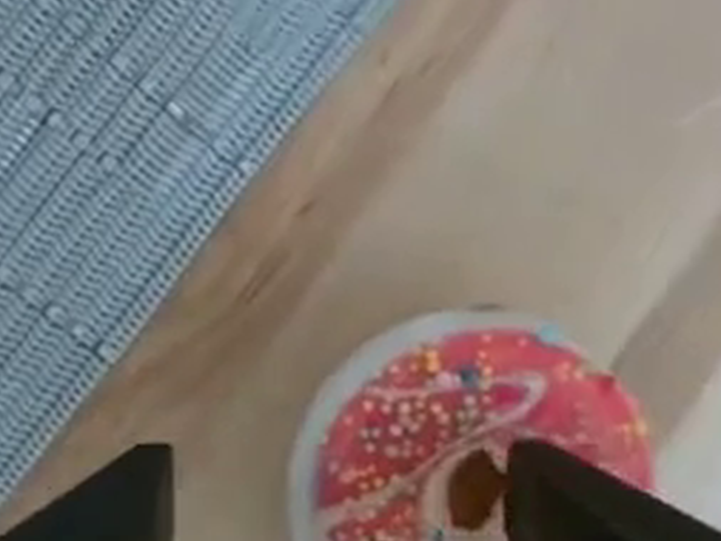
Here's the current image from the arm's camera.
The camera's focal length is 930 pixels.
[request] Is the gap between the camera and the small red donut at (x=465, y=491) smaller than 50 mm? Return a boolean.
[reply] False
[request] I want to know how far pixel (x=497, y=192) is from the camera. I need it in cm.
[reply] It's roughly 13 cm from the lens.
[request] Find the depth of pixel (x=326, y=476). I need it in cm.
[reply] Approximately 11 cm.
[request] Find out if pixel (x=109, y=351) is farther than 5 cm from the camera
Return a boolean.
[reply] True
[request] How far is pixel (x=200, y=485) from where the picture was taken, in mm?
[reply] Somewhere near 125 mm.
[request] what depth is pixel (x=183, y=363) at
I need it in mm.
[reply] 122 mm from the camera.
